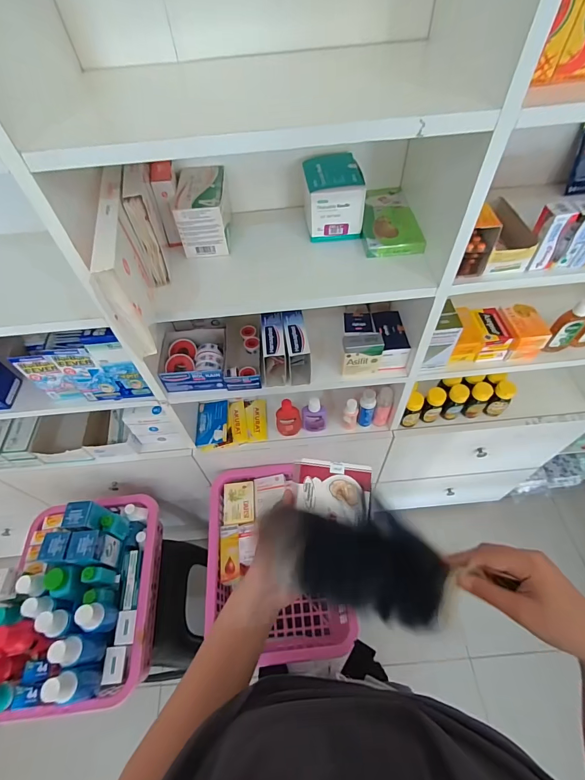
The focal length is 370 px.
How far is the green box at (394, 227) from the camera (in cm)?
62.1
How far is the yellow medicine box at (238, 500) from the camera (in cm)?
92.2
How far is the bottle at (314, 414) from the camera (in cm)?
85.0
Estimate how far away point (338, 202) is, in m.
0.558
